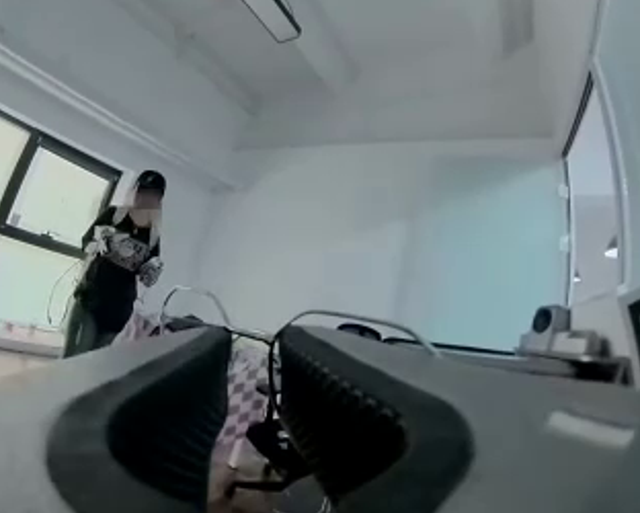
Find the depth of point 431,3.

189.1 cm

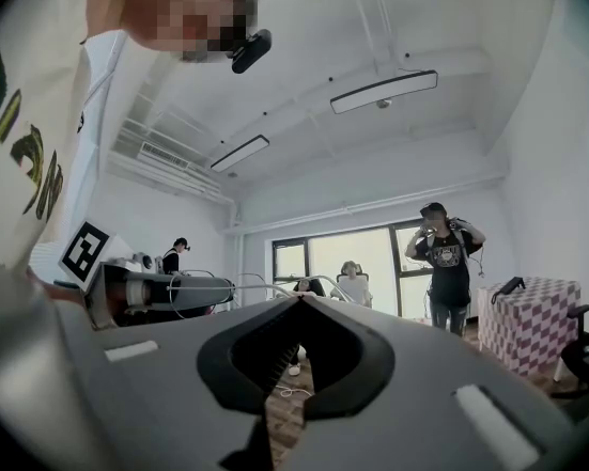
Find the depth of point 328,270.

320.5 cm

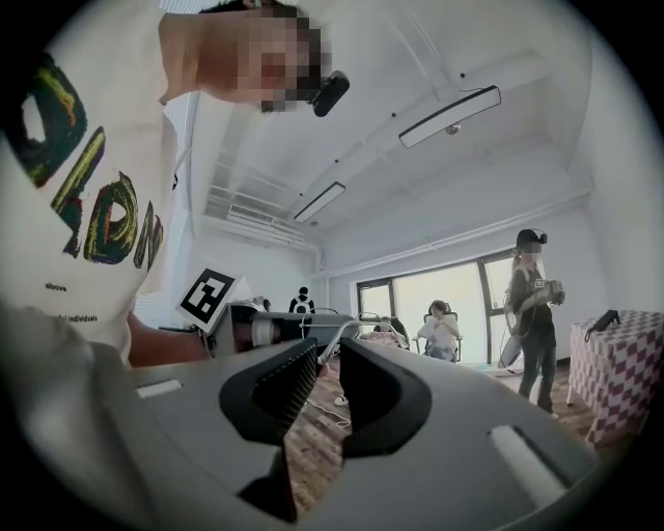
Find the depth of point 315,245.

445.7 cm

